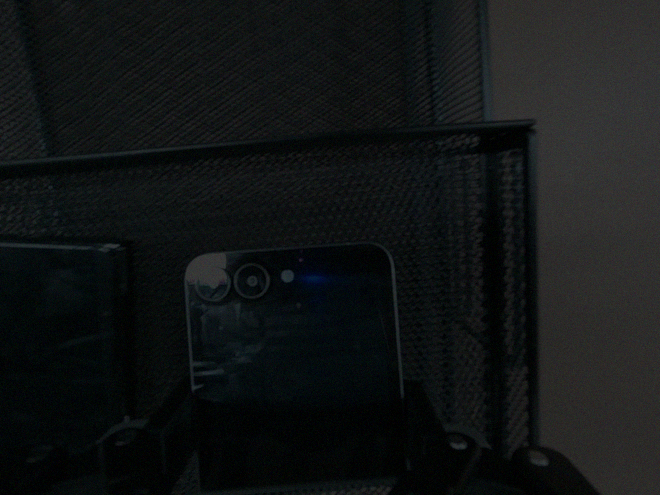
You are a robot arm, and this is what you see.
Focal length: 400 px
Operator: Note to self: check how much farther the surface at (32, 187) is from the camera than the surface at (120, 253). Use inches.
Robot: 4.8 inches behind.
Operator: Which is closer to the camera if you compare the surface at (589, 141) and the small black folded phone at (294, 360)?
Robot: That's the small black folded phone at (294, 360).
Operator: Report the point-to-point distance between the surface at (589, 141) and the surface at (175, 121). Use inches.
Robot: My estimate is 11.1 inches.
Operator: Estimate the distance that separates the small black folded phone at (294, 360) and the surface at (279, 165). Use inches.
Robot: approx 6.3 inches
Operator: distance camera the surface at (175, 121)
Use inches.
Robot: 10.2 inches or so.
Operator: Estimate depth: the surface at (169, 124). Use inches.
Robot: The depth is 10.2 inches.
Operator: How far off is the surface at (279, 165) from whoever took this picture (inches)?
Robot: Around 10.5 inches.
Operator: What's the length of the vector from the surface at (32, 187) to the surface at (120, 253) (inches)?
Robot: approx 7.0 inches
